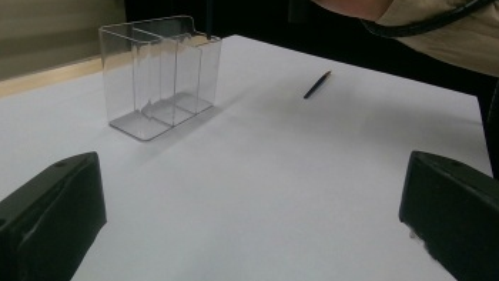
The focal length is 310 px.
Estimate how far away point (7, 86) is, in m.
0.426
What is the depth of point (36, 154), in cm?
27.7
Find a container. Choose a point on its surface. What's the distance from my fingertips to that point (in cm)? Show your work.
Where the fingertips would meet: pixel (247, 163), depth ≈ 11.4 cm
Container: pixel (161, 72), depth ≈ 29.2 cm
Ahead = object depth - fingertip depth = 29.2 - 11.4 = 17.8 cm
Right of the fingertips ≈ -6.6 cm
Down from the fingertips ≈ -7.4 cm
Straight-line distance = √(ahead² + right² + down²) = √(17.8² + (-6.6)² + (-7.4)²) = 20.4 cm
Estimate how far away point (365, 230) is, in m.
0.242
